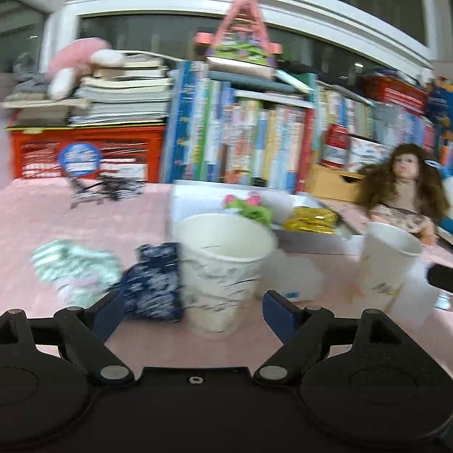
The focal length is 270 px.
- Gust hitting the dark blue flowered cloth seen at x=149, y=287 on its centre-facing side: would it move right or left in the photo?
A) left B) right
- A
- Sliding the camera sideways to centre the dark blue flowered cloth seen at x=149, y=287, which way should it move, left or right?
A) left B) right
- A
